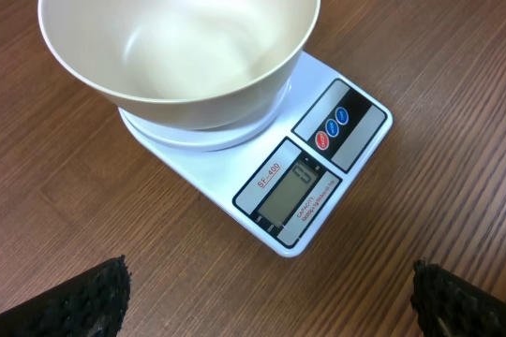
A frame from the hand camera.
Give the distance from the end effector fingertips to the white scale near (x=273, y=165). -> 141 mm
Give the distance from the end effector fingertips to the white bowl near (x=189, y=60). -> 202 mm
